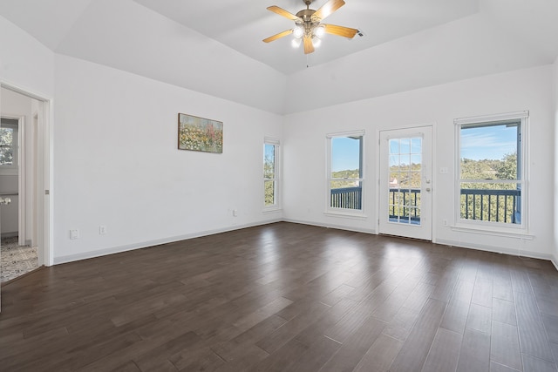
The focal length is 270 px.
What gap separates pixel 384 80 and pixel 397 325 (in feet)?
14.3

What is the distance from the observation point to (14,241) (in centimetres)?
471

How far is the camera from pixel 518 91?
399 cm

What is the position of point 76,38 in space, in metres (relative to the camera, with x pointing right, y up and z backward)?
(-2.63, 1.91, -3.44)

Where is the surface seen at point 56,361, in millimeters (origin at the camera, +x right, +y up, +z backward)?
(-1424, -1121, -1695)

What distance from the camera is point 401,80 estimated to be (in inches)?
191

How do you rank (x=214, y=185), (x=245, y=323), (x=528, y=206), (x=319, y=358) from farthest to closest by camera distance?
(x=214, y=185) > (x=528, y=206) > (x=245, y=323) > (x=319, y=358)

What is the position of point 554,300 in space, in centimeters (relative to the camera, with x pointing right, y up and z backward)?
(265, -111, -255)

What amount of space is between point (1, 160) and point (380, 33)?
710cm

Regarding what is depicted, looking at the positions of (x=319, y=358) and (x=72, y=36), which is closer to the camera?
(x=319, y=358)

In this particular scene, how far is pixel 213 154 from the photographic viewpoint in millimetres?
5457

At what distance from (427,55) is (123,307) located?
210 inches

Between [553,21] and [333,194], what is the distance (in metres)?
4.30

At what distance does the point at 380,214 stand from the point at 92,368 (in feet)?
16.5

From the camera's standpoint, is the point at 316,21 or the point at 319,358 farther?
the point at 316,21

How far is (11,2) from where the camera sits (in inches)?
103

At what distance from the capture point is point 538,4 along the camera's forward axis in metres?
2.77

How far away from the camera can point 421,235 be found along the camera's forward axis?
4938mm

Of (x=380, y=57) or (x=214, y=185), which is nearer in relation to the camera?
(x=380, y=57)

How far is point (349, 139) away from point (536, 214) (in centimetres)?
339

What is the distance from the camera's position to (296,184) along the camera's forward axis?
22.3ft

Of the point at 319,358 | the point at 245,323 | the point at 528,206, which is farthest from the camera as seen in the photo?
the point at 528,206

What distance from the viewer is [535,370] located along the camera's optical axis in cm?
163
